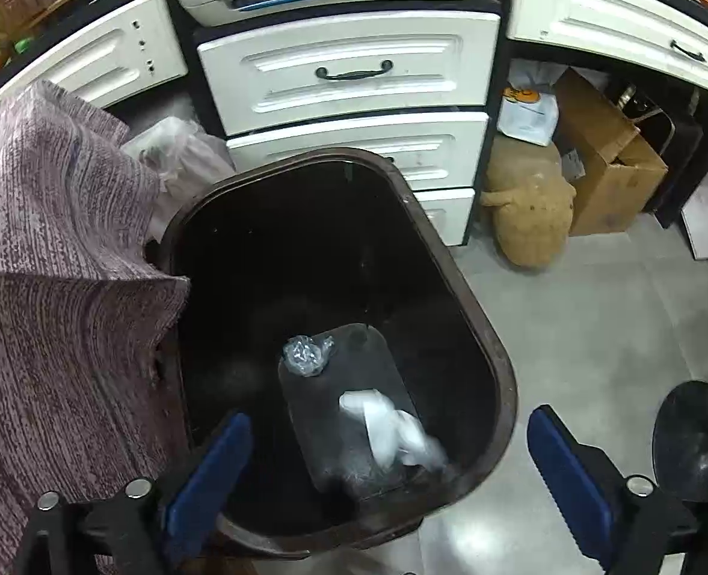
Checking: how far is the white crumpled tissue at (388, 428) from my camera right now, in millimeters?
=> About 416 millimeters.
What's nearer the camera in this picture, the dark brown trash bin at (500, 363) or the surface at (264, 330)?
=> The dark brown trash bin at (500, 363).
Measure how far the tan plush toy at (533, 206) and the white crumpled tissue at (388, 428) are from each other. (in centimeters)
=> About 56.0 centimeters.
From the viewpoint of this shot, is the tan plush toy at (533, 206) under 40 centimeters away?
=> No.
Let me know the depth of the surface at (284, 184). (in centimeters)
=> About 32.7 centimeters.
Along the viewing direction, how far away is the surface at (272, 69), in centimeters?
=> About 45.4 centimeters.
